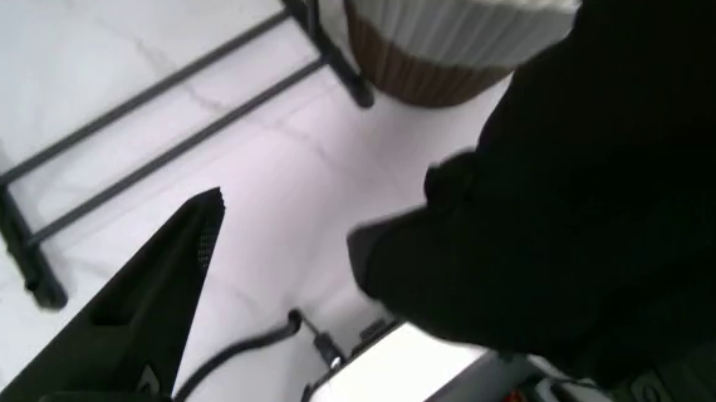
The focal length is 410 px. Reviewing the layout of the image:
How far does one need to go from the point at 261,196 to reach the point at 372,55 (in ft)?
1.137

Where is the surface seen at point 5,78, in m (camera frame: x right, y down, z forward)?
(-0.744, -0.259, 0.839)

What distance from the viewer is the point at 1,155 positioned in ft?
2.607

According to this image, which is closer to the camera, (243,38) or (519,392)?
(519,392)

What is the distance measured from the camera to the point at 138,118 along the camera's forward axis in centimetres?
83.1

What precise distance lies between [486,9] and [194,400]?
2.584 ft

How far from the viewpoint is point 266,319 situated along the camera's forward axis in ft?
2.442

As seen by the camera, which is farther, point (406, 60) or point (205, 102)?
point (205, 102)

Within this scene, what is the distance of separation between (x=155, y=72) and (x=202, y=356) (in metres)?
0.596

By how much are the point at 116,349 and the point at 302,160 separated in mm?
719

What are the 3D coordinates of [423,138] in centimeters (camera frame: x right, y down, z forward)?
(13.8, -12.9, 85.9)

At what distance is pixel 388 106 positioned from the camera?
871 mm

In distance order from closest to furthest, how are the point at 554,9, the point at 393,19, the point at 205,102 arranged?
the point at 554,9, the point at 393,19, the point at 205,102

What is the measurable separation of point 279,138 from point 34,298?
0.530 metres

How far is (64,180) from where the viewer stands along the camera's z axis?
787mm

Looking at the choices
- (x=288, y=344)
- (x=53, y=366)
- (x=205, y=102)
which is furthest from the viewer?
(x=205, y=102)

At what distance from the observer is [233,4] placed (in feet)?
3.020

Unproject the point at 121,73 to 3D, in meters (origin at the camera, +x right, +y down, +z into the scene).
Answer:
(-0.506, -0.273, 0.859)

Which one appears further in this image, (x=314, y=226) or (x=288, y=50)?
(x=288, y=50)

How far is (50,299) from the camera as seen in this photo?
704mm

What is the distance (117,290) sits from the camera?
149 millimetres

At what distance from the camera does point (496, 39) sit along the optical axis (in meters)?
0.648

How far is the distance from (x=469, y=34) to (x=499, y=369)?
48.2 centimetres
